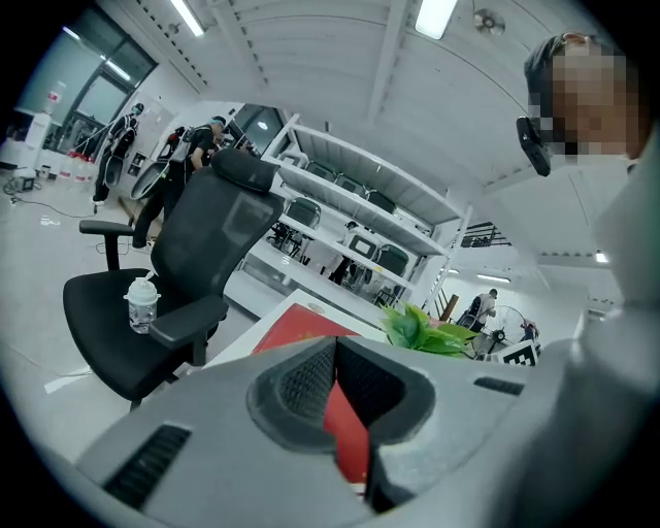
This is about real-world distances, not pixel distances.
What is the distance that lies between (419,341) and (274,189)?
5.246ft

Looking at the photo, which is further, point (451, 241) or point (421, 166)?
point (421, 166)

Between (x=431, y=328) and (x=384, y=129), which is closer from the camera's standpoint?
(x=431, y=328)

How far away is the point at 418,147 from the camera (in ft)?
5.934

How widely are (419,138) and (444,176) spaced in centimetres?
74.9

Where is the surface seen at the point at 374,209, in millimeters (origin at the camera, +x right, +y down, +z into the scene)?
(336, -387, 1206)

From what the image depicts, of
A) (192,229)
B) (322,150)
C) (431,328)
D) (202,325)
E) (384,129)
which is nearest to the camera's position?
(431,328)

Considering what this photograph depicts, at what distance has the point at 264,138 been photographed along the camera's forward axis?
469.8 centimetres

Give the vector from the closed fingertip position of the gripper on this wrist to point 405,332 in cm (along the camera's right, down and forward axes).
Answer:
(9.2, 5.0, 8.1)

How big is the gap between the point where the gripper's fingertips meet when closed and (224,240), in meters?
0.618

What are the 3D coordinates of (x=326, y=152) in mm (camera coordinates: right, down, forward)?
(-71, -1101, 1442)

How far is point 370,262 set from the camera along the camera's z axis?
1219 mm

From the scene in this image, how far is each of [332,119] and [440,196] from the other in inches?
80.59

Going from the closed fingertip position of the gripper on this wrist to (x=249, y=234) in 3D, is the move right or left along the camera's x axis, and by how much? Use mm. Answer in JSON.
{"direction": "left", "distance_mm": 336}

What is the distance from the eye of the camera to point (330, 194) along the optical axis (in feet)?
4.562

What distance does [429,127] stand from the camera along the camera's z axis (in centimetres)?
140.6

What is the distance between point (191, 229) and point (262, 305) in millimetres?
1129

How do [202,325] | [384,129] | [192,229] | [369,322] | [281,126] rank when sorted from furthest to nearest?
[281,126], [384,129], [369,322], [192,229], [202,325]

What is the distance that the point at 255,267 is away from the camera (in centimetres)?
191.5

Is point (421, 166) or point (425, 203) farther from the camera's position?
point (421, 166)

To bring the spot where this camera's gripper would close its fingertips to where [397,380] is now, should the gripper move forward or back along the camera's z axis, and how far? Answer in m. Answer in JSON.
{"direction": "back", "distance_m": 0.047}

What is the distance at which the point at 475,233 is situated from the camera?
401.2 cm

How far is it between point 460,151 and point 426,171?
2.325 feet

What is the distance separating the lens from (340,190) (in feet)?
3.976

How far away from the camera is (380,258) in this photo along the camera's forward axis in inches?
53.40

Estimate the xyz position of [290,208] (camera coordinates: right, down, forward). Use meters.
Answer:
(-0.398, -0.455, 1.384)

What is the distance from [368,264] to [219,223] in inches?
40.30
